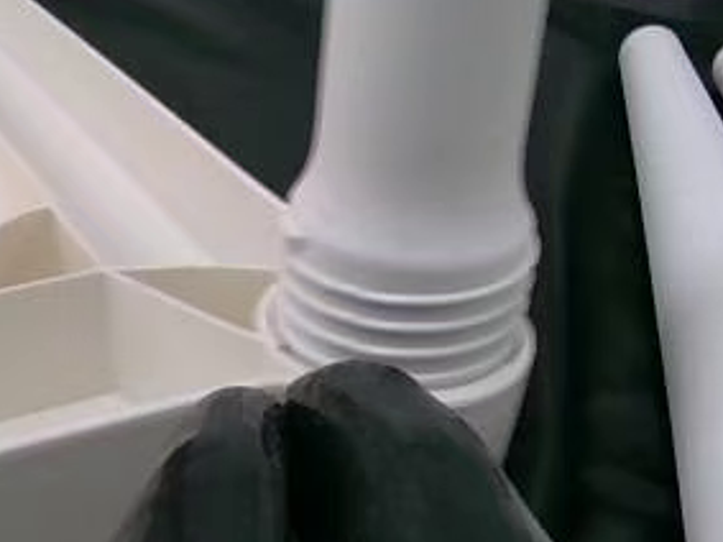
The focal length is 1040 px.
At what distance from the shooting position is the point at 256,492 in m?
0.07

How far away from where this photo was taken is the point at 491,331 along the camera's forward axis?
152 mm

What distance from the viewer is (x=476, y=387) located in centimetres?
15.5

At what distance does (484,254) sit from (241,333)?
39 millimetres

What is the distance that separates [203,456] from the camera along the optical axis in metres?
0.07

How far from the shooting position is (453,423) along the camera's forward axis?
8.2 centimetres

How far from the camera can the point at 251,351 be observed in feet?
0.51

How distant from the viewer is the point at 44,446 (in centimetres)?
12.8

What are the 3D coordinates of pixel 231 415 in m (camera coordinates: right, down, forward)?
(-0.011, 0.012, 0.083)

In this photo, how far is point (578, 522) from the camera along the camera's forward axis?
0.517 feet

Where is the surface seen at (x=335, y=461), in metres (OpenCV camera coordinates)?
(-0.002, 0.015, 0.080)

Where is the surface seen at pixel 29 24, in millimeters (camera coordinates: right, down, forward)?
(-107, -80, 324)

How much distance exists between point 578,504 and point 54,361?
0.285ft

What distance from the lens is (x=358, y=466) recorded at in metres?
0.08
